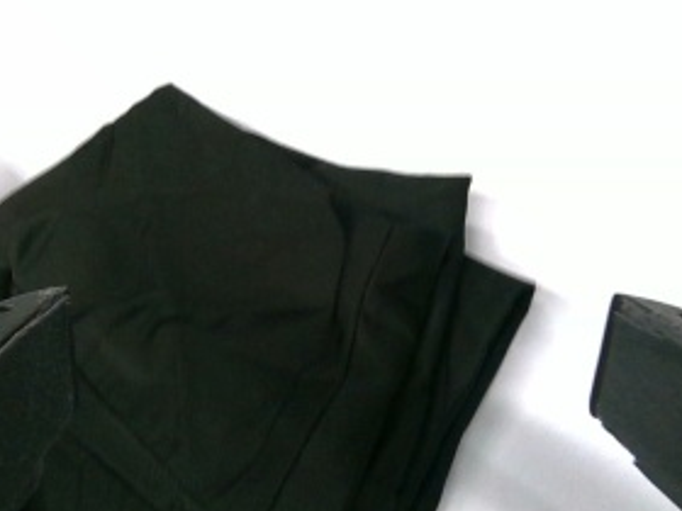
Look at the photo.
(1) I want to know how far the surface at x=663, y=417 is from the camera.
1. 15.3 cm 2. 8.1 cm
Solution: 2
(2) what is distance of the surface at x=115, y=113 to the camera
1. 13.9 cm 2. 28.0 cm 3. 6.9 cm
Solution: 2
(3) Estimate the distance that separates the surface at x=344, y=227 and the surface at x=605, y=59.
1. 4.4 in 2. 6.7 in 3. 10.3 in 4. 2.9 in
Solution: 1
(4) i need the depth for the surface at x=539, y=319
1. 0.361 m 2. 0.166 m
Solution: 2
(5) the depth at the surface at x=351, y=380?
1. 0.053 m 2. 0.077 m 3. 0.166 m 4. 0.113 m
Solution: 3
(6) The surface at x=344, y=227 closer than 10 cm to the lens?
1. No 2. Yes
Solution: 1
